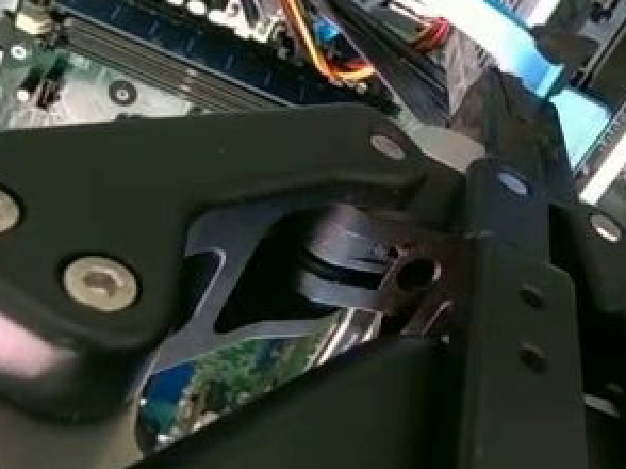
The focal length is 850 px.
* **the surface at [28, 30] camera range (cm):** 34.5
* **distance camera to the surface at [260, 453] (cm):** 7.1
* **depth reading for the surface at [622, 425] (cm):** 8.8
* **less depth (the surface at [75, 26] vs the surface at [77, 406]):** surface at [77, 406]
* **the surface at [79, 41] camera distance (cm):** 35.4
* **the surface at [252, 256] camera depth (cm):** 10.9
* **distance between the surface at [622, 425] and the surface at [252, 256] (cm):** 4.9
